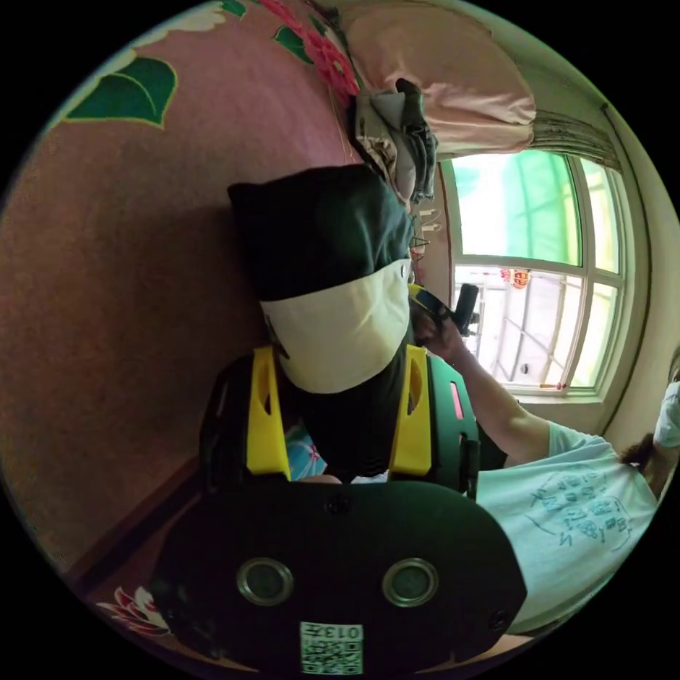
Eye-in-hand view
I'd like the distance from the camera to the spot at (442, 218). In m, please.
1.25 metres.
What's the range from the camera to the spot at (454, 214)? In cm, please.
128 centimetres, roughly.
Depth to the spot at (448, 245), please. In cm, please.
134 centimetres.
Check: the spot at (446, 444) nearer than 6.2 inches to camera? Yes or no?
yes
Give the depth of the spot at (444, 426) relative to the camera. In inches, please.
Roughly 3 inches from the viewpoint.
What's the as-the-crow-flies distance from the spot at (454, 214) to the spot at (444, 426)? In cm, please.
That's roughly 179 centimetres.
